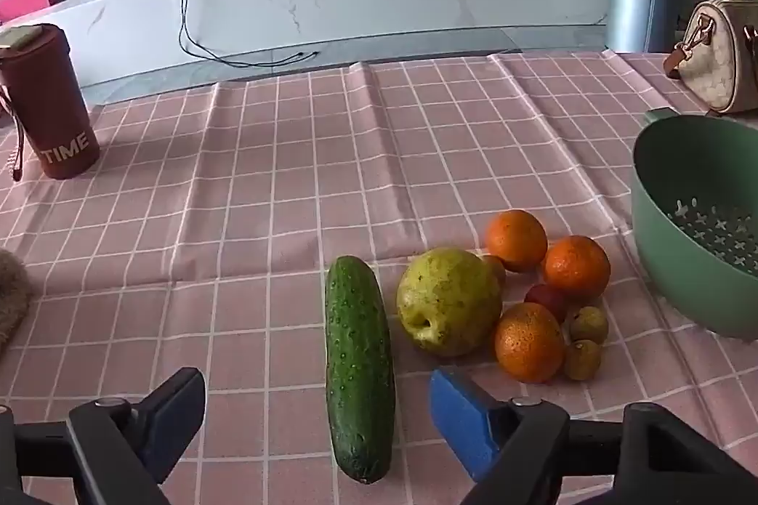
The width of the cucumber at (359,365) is four centimetres.
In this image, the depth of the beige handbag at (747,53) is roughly forty-three centimetres.
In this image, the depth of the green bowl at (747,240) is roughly thirty-four centimetres.
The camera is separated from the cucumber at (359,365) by twenty-eight centimetres.
